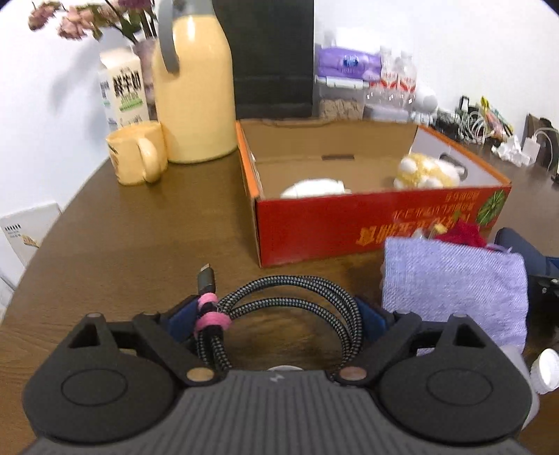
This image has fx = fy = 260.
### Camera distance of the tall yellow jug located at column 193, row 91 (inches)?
13.3 in

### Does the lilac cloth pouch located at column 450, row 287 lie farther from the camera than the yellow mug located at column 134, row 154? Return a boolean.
False

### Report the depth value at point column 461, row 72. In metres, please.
0.564 m

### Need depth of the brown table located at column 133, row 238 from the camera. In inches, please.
10.3 in

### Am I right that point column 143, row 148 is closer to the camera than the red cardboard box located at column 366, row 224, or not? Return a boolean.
False

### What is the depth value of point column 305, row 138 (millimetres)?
386 mm

